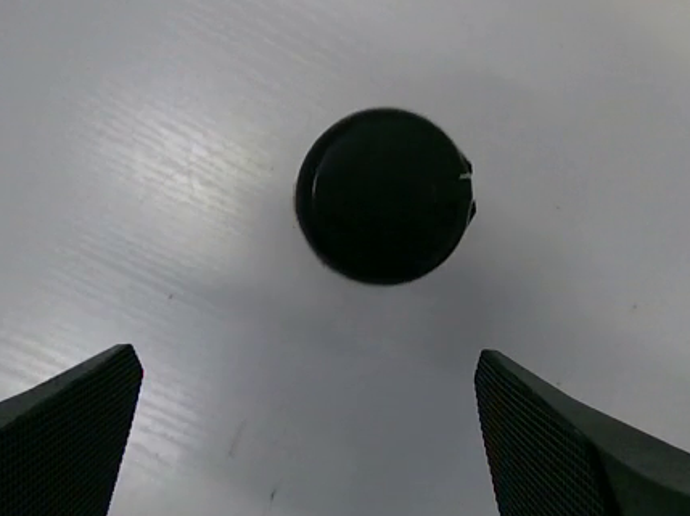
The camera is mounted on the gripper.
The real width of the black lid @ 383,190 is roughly 39 millimeters.
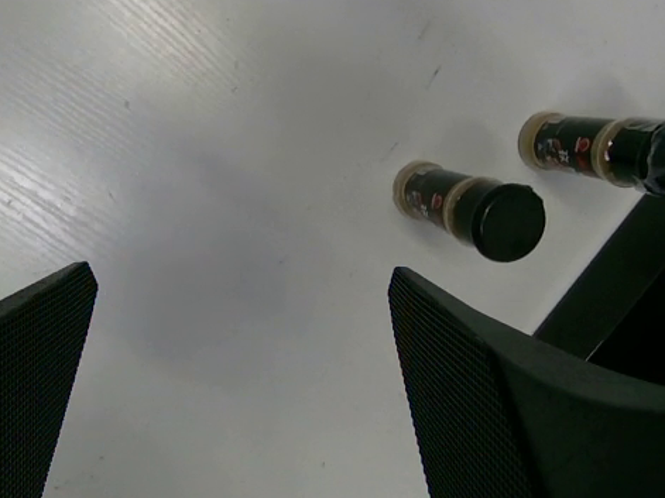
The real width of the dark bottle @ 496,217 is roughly 34 millimeters.
